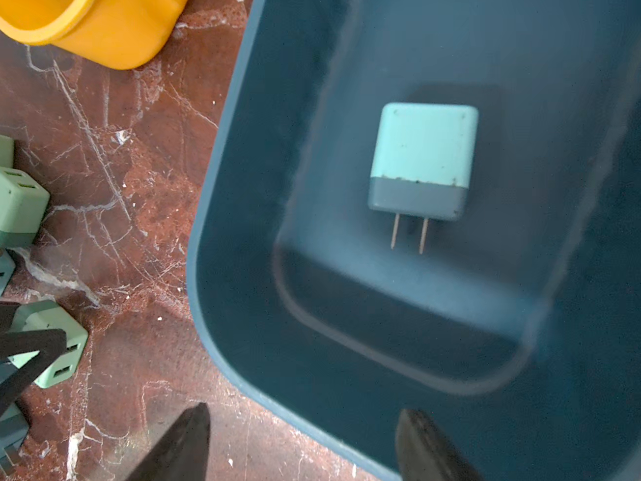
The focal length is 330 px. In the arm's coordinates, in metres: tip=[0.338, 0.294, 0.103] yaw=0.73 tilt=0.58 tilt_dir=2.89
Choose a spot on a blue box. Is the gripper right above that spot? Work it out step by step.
Blue box: at (249, 221)
Spot straight below the gripper: (359, 336)
Error right in the picture: about -0.049 m
Error up in the picture: about 0.056 m
Picture right, in the arm's axes = (cos(yaw), sin(yaw)) = (cos(0.73), sin(0.73)) = (0.745, 0.667)
Picture up, in the arm's axes = (-sin(yaw), cos(yaw)) = (-0.667, 0.745)
Move = error right * picture right + error up * picture up = -0.049 * (0.745, 0.667) + 0.056 * (-0.667, 0.745) = (-0.074, 0.009) m
Target = tip + move = (0.338, 0.294) + (-0.074, 0.009) = (0.264, 0.303) m
Length of the move = sqrt((-0.074)^2 + 0.009^2) = 0.075 m
Lined up (within 0.02 m)? 0.075 >= 0.02, so no
